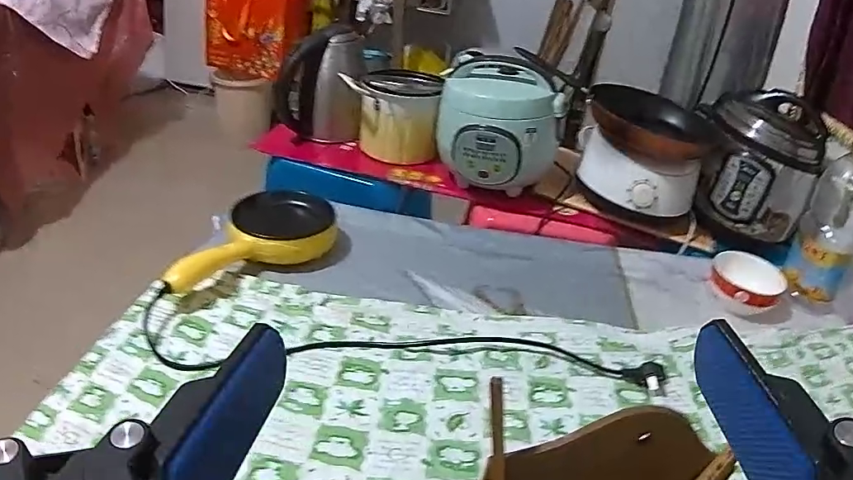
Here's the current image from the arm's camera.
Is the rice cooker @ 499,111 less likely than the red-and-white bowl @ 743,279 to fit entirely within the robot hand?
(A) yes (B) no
A
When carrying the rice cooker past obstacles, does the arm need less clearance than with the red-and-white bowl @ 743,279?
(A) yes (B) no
B
